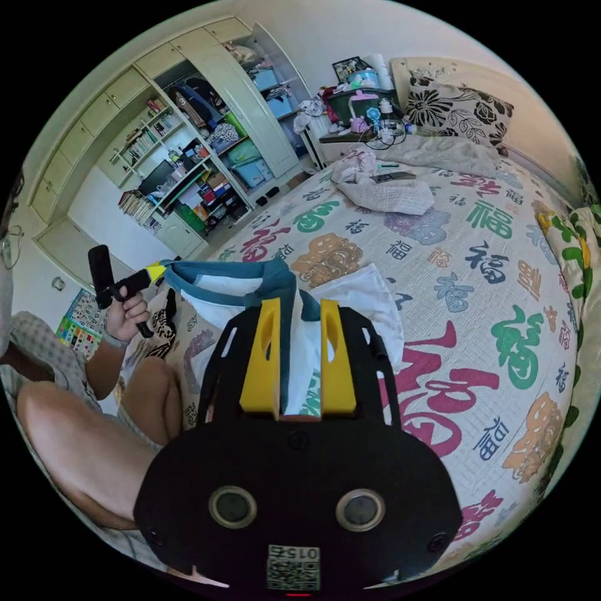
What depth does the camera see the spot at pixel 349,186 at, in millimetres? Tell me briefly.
The camera sees the spot at pixel 349,186 at a depth of 512 millimetres.
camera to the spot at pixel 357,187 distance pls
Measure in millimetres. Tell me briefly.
The range from the camera to the spot at pixel 357,187 is 484 millimetres.
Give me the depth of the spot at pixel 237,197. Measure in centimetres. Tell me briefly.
In camera coordinates, the spot at pixel 237,197 has a depth of 194 centimetres.
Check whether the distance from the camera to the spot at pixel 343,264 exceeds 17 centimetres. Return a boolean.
true
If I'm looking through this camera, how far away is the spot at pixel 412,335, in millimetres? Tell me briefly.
In camera coordinates, the spot at pixel 412,335 has a depth of 281 millimetres.
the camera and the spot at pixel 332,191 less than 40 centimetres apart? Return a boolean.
false
